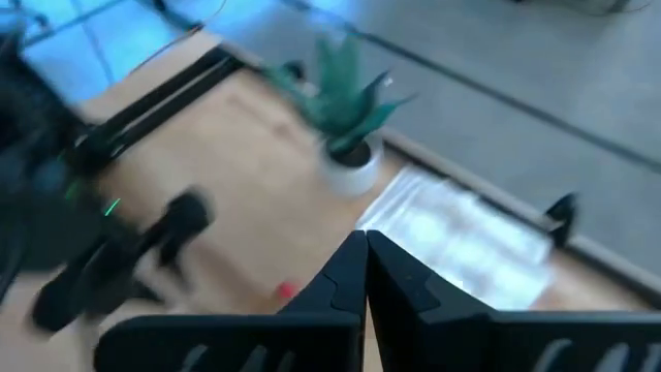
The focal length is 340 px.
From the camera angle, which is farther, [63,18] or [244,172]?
[63,18]

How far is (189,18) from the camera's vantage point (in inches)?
97.52

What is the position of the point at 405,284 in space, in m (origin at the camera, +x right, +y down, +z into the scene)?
(0.014, 0.020, 0.070)

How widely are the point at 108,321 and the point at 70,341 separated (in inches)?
2.04

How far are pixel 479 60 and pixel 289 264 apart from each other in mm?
2037

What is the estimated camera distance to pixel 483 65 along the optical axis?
6.711ft

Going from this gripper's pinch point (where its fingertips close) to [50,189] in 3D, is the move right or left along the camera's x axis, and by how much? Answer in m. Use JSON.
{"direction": "left", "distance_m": 0.203}

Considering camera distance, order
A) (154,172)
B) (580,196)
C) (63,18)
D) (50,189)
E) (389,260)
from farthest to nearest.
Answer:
1. (63,18)
2. (580,196)
3. (154,172)
4. (50,189)
5. (389,260)

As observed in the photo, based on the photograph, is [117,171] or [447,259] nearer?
[447,259]

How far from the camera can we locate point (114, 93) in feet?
2.35

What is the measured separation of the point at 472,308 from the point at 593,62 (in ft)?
8.55

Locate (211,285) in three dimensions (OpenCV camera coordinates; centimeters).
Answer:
(-18.8, 14.5, 49.7)

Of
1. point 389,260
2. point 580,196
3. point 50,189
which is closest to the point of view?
point 389,260

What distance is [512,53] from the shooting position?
2099 millimetres

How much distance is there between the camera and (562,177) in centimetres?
159.4

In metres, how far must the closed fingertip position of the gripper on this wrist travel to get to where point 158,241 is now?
0.31

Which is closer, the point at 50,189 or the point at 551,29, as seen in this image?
the point at 50,189

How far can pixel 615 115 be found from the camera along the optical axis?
179.4 centimetres

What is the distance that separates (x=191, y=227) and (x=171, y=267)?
60 millimetres

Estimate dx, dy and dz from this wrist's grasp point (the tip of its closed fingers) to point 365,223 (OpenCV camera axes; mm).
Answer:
(32, 38, 421)

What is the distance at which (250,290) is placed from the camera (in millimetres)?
493

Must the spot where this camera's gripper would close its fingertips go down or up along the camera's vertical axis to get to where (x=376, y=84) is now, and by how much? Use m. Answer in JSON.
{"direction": "up", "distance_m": 0.166}

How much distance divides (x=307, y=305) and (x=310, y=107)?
0.41m

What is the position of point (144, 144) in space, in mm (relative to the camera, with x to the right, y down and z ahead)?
(-377, -85, 650)

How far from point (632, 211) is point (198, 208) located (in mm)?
1858

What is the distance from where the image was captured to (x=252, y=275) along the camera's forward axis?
50.5 centimetres

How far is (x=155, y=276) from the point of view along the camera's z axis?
0.51 meters
